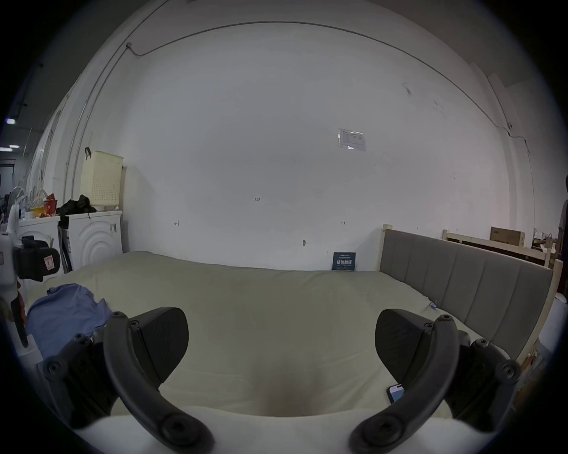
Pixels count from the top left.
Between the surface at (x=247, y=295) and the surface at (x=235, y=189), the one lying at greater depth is the surface at (x=235, y=189).
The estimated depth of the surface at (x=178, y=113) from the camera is 1012 millimetres.
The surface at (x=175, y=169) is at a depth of 1068 millimetres.
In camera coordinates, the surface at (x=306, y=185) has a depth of 1107 millimetres.
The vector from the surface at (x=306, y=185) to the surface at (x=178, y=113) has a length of 1233 millimetres.
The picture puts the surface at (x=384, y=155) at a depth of 1094 millimetres.
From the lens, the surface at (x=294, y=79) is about 1011 millimetres away.
